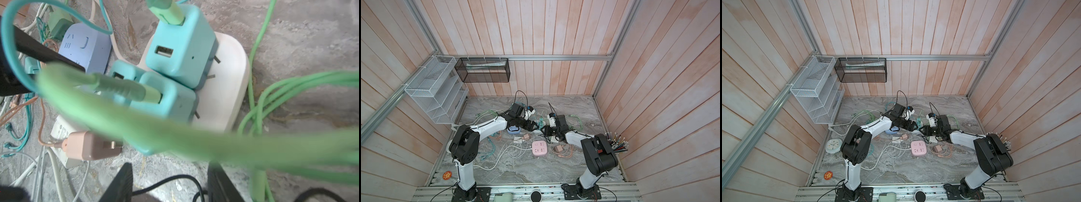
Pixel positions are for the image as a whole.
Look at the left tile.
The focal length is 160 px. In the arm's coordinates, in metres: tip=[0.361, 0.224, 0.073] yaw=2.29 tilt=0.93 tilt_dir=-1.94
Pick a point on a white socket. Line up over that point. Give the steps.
White socket: at (226, 86)
Spot straight below the gripper: (200, 158)
Gap right in the image ≈ 0.034 m
Gap up in the image ≈ 0.048 m
Image right, in the arm's axes = (cos(yaw), sin(yaw)) = (cos(2.29), sin(2.29)) = (-0.659, 0.752)
Image up, in the arm's axes = (-sin(yaw), cos(yaw)) = (-0.752, -0.659)
Move = gap right · image right + gap up · image up = 0.034 · (-0.659, 0.752) + 0.048 · (-0.752, -0.659) = (-0.059, -0.006) m
Goal = tip + move = (0.361, 0.224) + (-0.059, -0.006) = (0.302, 0.218) m
Length of the move = √((-0.059)² + (-0.006)²) = 0.059 m
Lined up already (within 0.02 m)? 0.059 ≥ 0.02, so no
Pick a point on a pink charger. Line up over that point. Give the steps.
Pink charger: at (91, 146)
Spot straight below the gripper: (200, 158)
Gap right in the image ≈ -0.098 m
Gap up in the image ≈ 0.009 m
Image right, in the arm's axes = (cos(yaw), sin(yaw)) = (cos(2.29), sin(2.29)) = (-0.659, 0.752)
Image up, in the arm's axes = (-sin(yaw), cos(yaw)) = (-0.752, -0.659)
Move = gap right · image right + gap up · image up = -0.098 · (-0.659, 0.752) + 0.009 · (-0.752, -0.659) = (0.058, -0.080) m
Goal = tip + move = (0.361, 0.224) + (0.058, -0.080) = (0.419, 0.144) m
Length of the move = √(0.058² + (-0.080)²) = 0.099 m
Lined up already (within 0.02 m)? 0.099 ≥ 0.02, so no
